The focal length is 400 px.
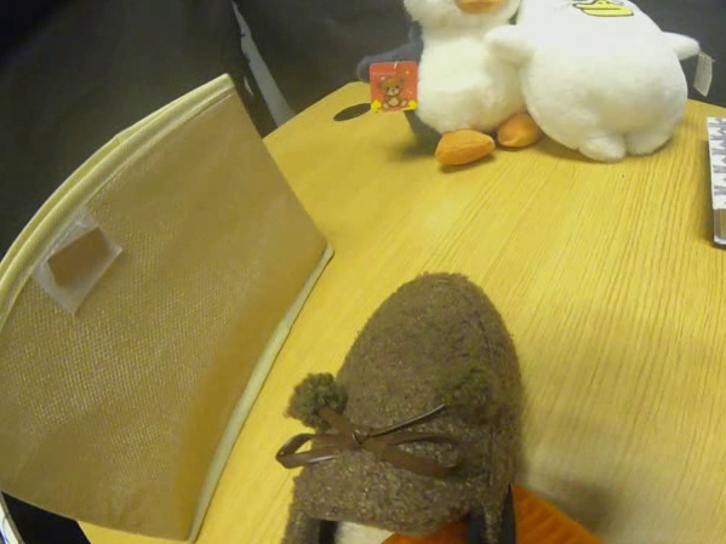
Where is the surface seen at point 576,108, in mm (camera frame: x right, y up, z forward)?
(147, 152, 250)

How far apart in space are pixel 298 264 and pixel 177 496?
19.8 centimetres

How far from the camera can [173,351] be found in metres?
0.203

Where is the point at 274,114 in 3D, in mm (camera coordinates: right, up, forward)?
(-276, 496, 1011)

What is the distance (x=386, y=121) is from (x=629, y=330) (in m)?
0.410

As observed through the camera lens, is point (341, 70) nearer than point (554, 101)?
No

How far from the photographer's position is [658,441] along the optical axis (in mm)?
134

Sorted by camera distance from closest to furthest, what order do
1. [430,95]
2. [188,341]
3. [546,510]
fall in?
1. [546,510]
2. [188,341]
3. [430,95]

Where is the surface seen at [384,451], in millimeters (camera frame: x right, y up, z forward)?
(4, -67, 119)

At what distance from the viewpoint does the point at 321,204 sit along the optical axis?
384 mm

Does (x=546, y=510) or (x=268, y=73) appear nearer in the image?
(x=546, y=510)

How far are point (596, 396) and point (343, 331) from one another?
6.45 inches

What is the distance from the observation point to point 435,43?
0.276 m

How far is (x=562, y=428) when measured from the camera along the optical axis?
0.530 feet

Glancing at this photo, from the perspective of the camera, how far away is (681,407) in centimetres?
13.9

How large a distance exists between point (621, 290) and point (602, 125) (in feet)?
0.525

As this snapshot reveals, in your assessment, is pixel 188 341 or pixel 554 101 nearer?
pixel 188 341

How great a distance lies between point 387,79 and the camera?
301 mm

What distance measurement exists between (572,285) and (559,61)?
19.6 centimetres

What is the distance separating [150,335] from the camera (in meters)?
0.190

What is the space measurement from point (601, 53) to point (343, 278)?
0.891ft

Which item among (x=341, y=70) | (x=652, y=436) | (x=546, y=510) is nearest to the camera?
(x=546, y=510)

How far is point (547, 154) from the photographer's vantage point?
318 millimetres
